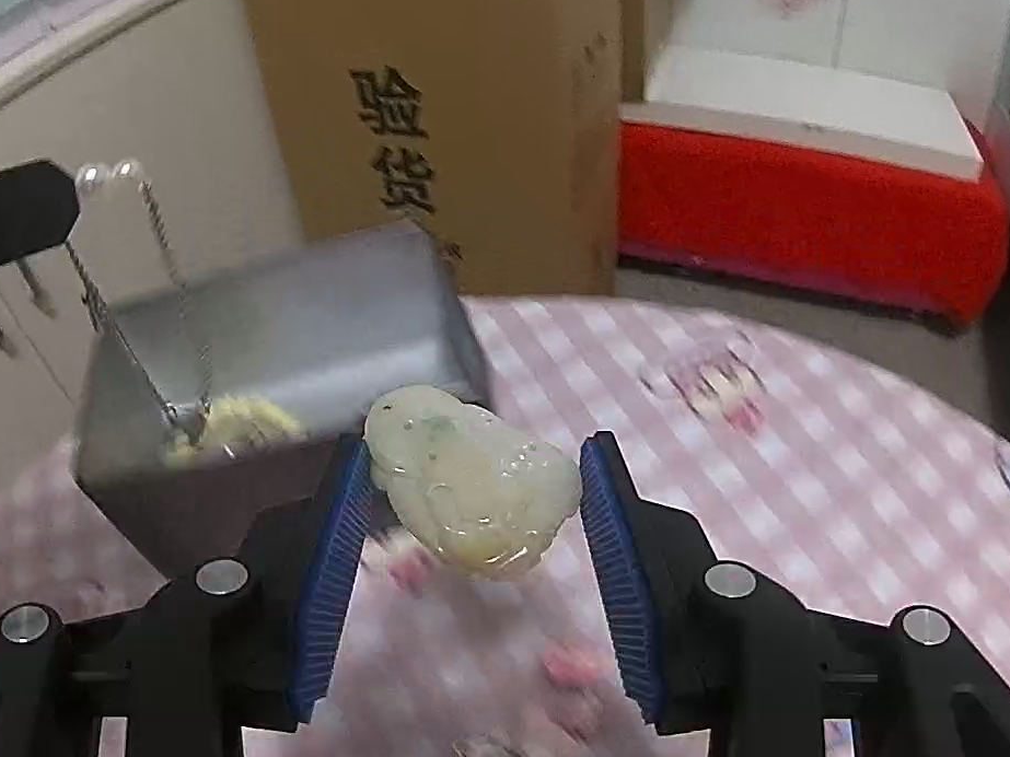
### Hey, quick question: would the pale green jade pendant be narrow enough for the gripper if the fingers open to 4.7cm?
[a] No
[b] Yes
b

### If the robot picked up the grey box at (279,360), would it need to carry it left or right to reach the pale green jade pendant?
[a] right
[b] left
a

### Ignoring left and right, is the pale green jade pendant up or down from the red-sided chest in the picture?
[a] down
[b] up
a

### To get to the red-sided chest, must the pale green jade pendant move right or left in the picture?
[a] right
[b] left
a

### what's the camera-frame offset from the large cardboard box at (443,65) to the grey box at (279,360) (left/right, up/down, forward/back)?
[a] 4.8cm right, 30.0cm up, 50.0cm back
[b] 4.8cm right, 30.0cm down, 50.0cm back
[c] 4.8cm left, 30.0cm down, 50.0cm back
[d] 4.8cm left, 30.0cm up, 50.0cm back
c

### compared to the red-sided chest, is the grey box at (279,360) farther from or closer to the camera?
[a] farther
[b] closer
b

### Select farther or closer: relative to the camera, which way must the pale green jade pendant move to reach the grey box at (279,360)?
[a] closer
[b] farther
b

